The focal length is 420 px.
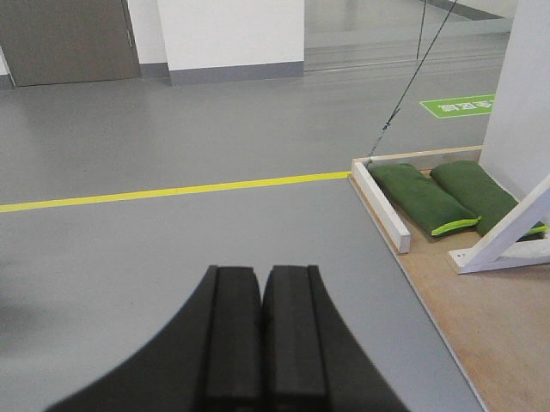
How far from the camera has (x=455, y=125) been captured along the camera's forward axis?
2252 millimetres

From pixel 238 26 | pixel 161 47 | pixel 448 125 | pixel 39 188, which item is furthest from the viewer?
pixel 161 47

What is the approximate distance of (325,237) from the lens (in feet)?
4.963

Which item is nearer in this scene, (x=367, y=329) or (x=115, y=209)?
(x=367, y=329)

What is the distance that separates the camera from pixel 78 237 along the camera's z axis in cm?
158.4

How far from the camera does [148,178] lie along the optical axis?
1.926 metres

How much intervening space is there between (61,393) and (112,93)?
7.441ft

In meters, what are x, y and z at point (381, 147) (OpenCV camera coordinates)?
(0.579, -0.198, 2.101)

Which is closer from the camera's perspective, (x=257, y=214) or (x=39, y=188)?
(x=257, y=214)

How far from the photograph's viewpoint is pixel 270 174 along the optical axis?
1.904 meters

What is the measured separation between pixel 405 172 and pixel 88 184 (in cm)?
136.5

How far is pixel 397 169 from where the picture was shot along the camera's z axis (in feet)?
5.579

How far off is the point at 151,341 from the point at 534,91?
1.687 metres

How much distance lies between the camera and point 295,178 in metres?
1.868

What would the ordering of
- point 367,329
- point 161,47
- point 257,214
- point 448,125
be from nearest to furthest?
point 367,329, point 257,214, point 448,125, point 161,47

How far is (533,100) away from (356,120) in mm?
990

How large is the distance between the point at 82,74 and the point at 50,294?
2.235 m

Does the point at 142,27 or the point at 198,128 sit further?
the point at 142,27

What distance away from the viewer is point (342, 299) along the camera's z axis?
1.258 meters

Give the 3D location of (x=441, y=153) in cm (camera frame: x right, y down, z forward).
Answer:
(75.0, -14.4, 180.1)

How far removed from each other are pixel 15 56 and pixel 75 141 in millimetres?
1237

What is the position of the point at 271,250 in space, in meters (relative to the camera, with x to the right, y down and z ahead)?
(0.025, 0.219, 1.467)

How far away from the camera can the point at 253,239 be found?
1.523 metres
